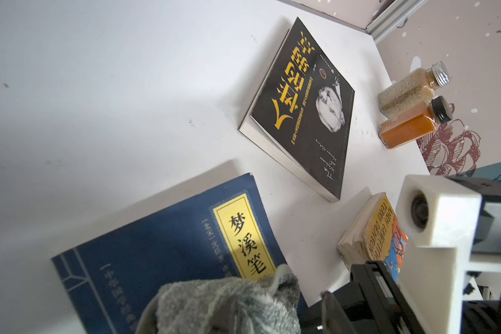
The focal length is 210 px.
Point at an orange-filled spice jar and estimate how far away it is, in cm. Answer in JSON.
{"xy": [416, 122], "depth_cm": 36.1}
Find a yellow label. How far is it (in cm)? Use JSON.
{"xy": [240, 229], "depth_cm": 16.9}
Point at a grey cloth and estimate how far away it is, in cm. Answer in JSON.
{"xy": [260, 320], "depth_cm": 10.1}
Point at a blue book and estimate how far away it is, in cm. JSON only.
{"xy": [208, 238], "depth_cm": 15.4}
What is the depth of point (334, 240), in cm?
25.7
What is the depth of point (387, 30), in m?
0.570
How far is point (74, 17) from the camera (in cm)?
15.2
